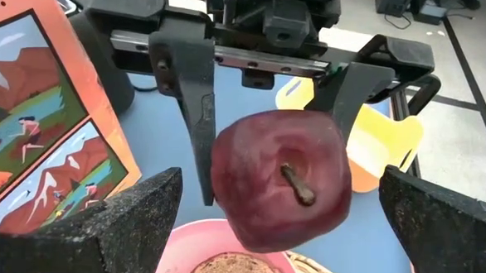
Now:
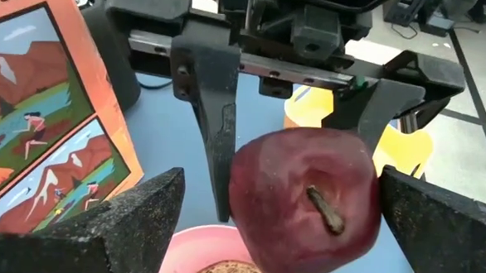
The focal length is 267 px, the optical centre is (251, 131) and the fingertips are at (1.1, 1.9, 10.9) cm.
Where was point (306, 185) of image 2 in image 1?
[279, 163]
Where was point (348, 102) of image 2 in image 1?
[325, 88]
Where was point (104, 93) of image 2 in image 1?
[97, 96]
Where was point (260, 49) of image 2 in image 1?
[236, 41]
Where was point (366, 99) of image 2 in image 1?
[339, 83]
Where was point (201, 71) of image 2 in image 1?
[178, 64]
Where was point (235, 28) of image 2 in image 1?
[211, 22]
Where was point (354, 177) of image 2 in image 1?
[323, 152]
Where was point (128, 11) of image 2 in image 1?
[105, 12]
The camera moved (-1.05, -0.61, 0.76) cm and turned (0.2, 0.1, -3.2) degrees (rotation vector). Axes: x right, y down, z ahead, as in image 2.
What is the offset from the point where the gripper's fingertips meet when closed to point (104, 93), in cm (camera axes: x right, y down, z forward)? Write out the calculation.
In image 1: (97, 96)
Lens distortion: small
Without the rotation = (97, 96) rotated by (-0.2, -0.1, 3.2) degrees = (99, 88)
Disparity in x = 99 − 104 = -5 px, too small to triangulate
Estimated depth ≈ 24.9 cm
Right of the camera = (x − centre x) × depth ÷ focal length = (104 − 251) × 24.9 ÷ 267 = -13.7 cm
Down from the camera = (y − centre y) × depth ÷ focal length = (93 − 131) × 24.9 ÷ 267 = -3.5 cm
From the fingertips = (right, down, depth) − fingertips = (-13.7, -3.5, 24.9) − (1.1, 1.9, 10.9) = (-14.8, -5.4, 14.0) cm
Would closing now pinch that exact spot? no
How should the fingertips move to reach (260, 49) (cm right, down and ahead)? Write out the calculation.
In image 1: (236, 41)
Lens distortion: small
Without the rotation = (236, 41) rotated by (-0.2, -0.1, 3.2) degrees = (241, 41)
Disparity in x = 241 − 260 = -19 px
Pixels from centre = 241 − 251 = -10 px
Depth = (focal length × move right − pixels from centre × move ahead) ÷ disparity = (267 × (-1.05) − (-10) × 0.76) ÷ (-19) = (-280.35 − (-7.6)) ÷ (-19) = -272.75 ÷ (-19) = 14.4 cm
Right of the camera = (x − centre x) × depth ÷ focal length = (260 − 251) × 14.4 ÷ 267 = 0.5 cm
Down from the camera = (y − centre y) × depth ÷ focal length = (49 − 131) × 14.4 ÷ 267 = -4.4 cm
From the fingertips = (right, down, depth) − fingertips = (0.5, -4.4, 14.4) − (1.1, 1.9, 10.9) = (-0.6, -6.3, 3.5) cm
Would closing now pinch that exact spot? no
